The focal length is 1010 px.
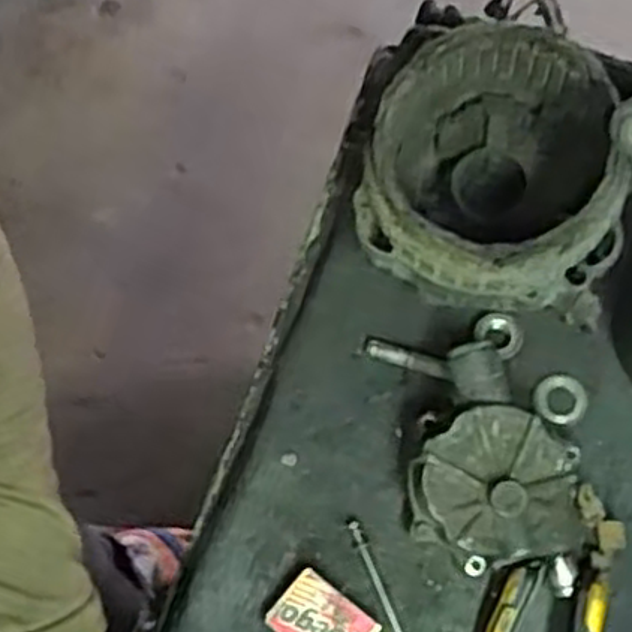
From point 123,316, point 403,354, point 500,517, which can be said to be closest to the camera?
point 500,517

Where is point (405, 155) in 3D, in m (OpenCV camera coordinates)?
(0.052, -0.092, 0.592)

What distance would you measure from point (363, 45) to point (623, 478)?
1133 millimetres

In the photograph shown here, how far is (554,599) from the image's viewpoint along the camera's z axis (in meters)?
0.532

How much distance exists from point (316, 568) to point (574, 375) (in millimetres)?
188

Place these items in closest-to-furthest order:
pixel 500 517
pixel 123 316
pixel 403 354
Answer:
pixel 500 517
pixel 403 354
pixel 123 316

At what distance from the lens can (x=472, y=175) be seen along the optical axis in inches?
23.39

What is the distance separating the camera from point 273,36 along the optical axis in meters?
1.627

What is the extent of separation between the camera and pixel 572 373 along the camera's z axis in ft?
1.933

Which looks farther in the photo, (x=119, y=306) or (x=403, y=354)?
(x=119, y=306)

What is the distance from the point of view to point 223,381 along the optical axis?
4.880 feet

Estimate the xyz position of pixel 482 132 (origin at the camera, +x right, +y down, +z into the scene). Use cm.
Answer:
(9.7, -10.5, 59.4)

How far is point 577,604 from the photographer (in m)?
0.517

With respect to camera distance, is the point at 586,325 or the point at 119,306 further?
the point at 119,306

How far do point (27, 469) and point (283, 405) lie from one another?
0.649 feet

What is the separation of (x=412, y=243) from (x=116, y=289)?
3.492 feet

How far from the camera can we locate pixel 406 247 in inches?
20.42

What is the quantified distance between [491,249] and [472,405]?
8.7 cm

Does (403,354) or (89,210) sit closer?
(403,354)

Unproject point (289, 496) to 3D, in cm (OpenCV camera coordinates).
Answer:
(-1.5, 10.2, 56.7)

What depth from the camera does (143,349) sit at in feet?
4.925

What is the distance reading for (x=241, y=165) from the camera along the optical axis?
158.3cm

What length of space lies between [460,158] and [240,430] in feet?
0.669
